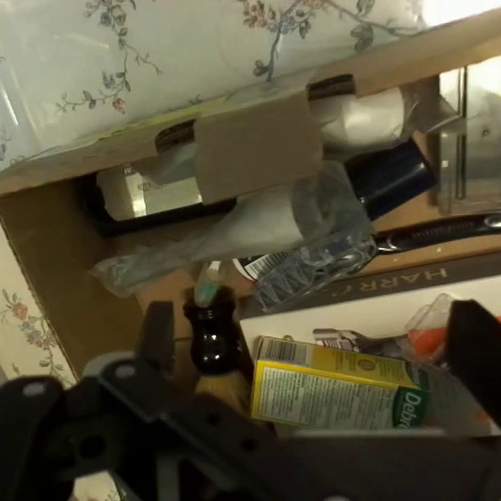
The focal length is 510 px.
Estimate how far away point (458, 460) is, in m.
0.090
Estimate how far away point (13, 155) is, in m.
0.347
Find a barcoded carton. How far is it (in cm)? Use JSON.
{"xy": [325, 387], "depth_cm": 31.7}
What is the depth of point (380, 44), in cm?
28.1
